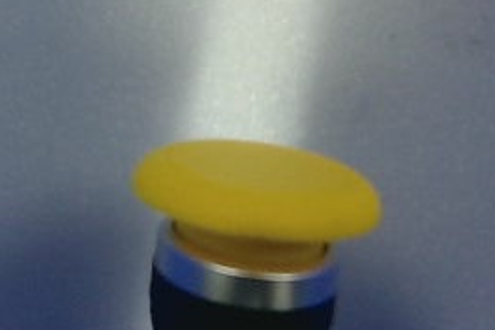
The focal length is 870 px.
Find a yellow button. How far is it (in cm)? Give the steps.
Location: (222, 186)
Opposite edges: (133, 178), (379, 203)
Apparent size = sqrt((379 - 133)^2 + (203 - 178)^2) = 247 px
Physical size ≈ 4.3 cm
Depth = focal length * physical size / apparent size = 870 * 4.3 / 247 = 15.1 cm
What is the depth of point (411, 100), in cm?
17.7
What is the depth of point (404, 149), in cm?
17.9
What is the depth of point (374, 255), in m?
0.184
